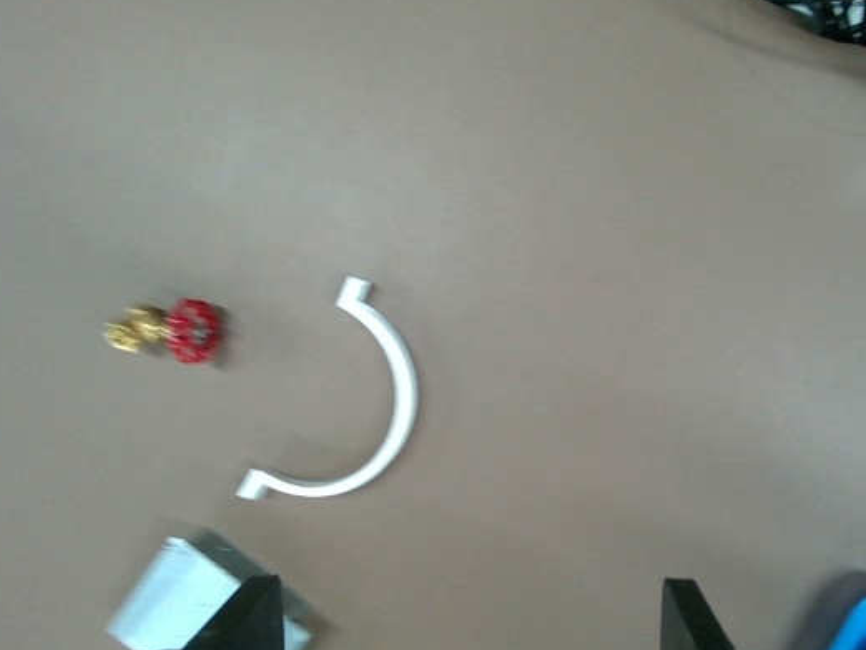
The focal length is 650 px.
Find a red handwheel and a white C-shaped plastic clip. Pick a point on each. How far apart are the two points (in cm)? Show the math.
Red handwheel: at (195, 325), depth ≈ 49.0 cm
White C-shaped plastic clip: at (353, 295), depth ≈ 50.4 cm
Difference across the image ≈ 12.0 cm
Depth difference = 50.4 - 49.0 = 1.4 cm
Straight-line distance = √(difference across the image² + depth difference²) = √(12.0² + 1.4²) = 12.1 cm
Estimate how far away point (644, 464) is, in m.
0.518
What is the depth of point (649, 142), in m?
0.498
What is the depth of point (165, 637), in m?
0.508
